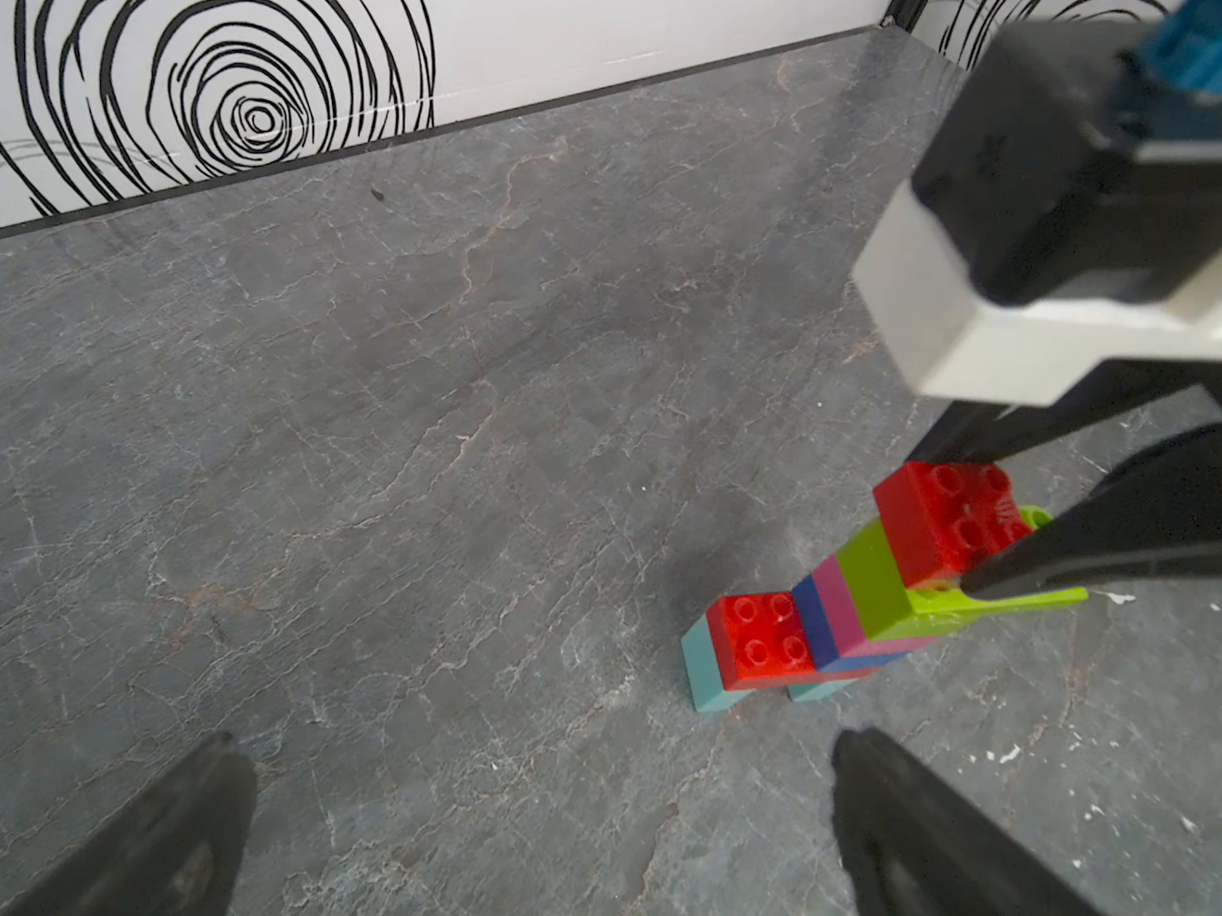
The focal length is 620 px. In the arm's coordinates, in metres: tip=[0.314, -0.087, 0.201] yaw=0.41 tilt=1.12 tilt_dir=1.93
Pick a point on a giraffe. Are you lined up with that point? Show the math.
Giraffe: at (850, 612)
Going straight down, the gripper lands at: (492, 851)
Offset right in the picture ≈ 0.124 m
Offset up in the picture ≈ 0.062 m
Picture right, in the arm's axes = (cos(yaw), sin(yaw)) = (cos(0.41), sin(0.41)) = (0.917, 0.399)
Picture up, in the arm's axes = (-sin(yaw), cos(yaw)) = (-0.399, 0.917)
Move = offset right · picture right + offset up · picture up = 0.124 · (0.917, 0.399) + 0.062 · (-0.399, 0.917) = (0.089, 0.106) m
Target = tip + move = (0.314, -0.087) + (0.089, 0.106) = (0.403, 0.019) m
Distance to move = √(0.089² + 0.106²) = 0.138 m
Lined up (within 0.02 m)? 0.138 ≥ 0.02, so no
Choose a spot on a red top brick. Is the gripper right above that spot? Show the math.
Red top brick: at (942, 515)
Going straight down, the gripper lands at: (492, 851)
Offset right in the picture ≈ 0.123 m
Offset up in the picture ≈ 0.068 m
Picture right, in the arm's axes = (cos(yaw), sin(yaw)) = (cos(0.41), sin(0.41)) = (0.917, 0.399)
Picture up, in the arm's axes = (-sin(yaw), cos(yaw)) = (-0.399, 0.917)
Move = offset right · picture right + offset up · picture up = 0.123 · (0.917, 0.399) + 0.068 · (-0.399, 0.917) = (0.086, 0.111) m
Target = tip + move = (0.314, -0.087) + (0.086, 0.111) = (0.400, 0.024) m
Distance to move = √(0.086² + 0.111²) = 0.140 m
Lined up (within 0.02 m)? 0.140 ≥ 0.02, so no
